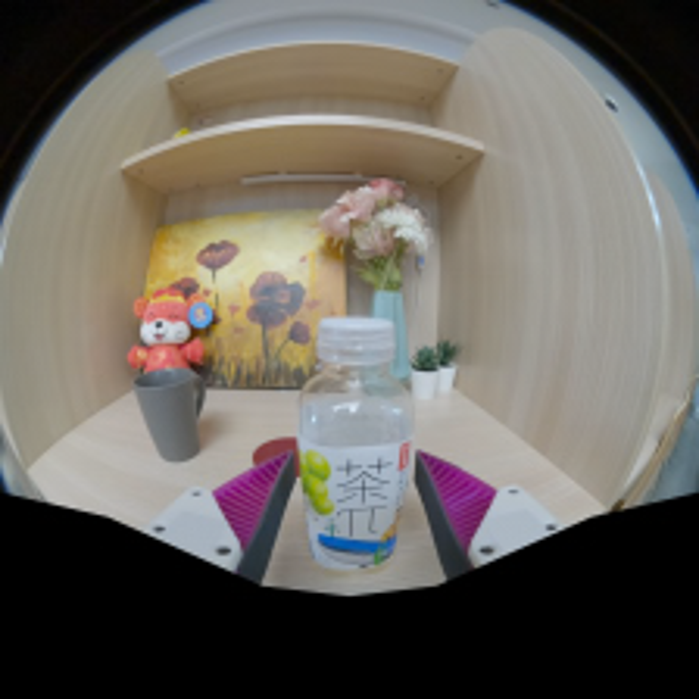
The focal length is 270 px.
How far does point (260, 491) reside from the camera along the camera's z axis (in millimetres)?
110

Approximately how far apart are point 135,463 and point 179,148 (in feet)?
1.751

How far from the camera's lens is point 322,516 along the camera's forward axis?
13.3 cm

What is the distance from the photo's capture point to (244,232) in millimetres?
547

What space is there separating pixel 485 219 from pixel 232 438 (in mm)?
561

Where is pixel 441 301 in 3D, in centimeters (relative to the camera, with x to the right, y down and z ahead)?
(22.9, -11.9, 65.4)

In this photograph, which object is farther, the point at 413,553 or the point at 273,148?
the point at 273,148

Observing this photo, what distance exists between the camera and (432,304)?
0.674 meters

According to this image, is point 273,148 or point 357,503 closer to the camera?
point 357,503

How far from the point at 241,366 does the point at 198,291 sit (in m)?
0.199

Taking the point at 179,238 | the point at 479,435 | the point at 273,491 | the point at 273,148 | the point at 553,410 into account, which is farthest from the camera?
the point at 179,238

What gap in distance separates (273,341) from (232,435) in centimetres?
23.5

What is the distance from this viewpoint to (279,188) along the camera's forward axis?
0.578m

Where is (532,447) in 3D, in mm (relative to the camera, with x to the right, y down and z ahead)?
(261, 143, 308)

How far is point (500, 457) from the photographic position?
0.978 feet

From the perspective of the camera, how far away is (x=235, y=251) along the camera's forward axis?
1.781 ft

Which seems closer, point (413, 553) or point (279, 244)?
point (413, 553)

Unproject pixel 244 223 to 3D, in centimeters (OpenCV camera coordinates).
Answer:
(-24.2, -28.8, 54.8)

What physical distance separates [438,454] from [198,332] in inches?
20.42

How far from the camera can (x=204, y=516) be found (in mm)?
76

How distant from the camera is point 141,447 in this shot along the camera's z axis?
27.5 centimetres

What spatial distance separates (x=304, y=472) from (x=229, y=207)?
66.9cm

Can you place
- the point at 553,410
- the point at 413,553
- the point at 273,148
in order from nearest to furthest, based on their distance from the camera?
the point at 413,553
the point at 553,410
the point at 273,148
